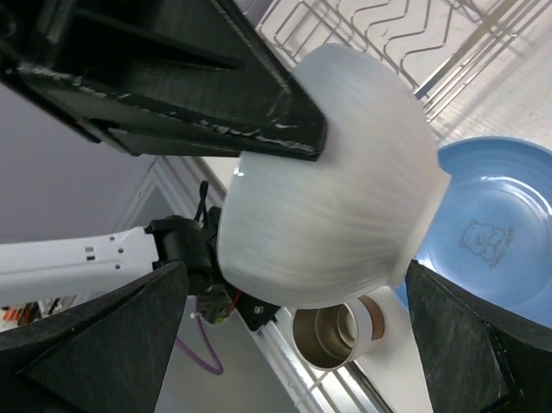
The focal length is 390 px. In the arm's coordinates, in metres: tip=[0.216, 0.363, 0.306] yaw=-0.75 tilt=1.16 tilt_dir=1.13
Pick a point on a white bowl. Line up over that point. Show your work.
White bowl: pixel (316, 233)
Spot straight below the gripper: (475, 287)
Error right in the picture ≈ 0.023 m (as if seen from straight overhead; perspective puts the point's pixel left of the landing spot)
Error up in the picture ≈ 0.011 m
Picture right, in the arm's axes = (cos(yaw), sin(yaw)) = (cos(-0.75), sin(-0.75)) = (0.732, -0.682)
Picture up, in the arm's axes = (-sin(yaw), cos(yaw)) = (0.682, 0.732)
Move = error right × picture right + error up × picture up = 0.023 × (0.732, -0.682) + 0.011 × (0.682, 0.732) = (0.024, -0.008) m
Goal = tip + move = (0.216, 0.363) + (0.024, -0.008) = (0.240, 0.355) m
Distance to move = √(0.024² + (-0.008)²) = 0.025 m
Already lined up (within 0.02 m)? 0.025 ≥ 0.02, so no
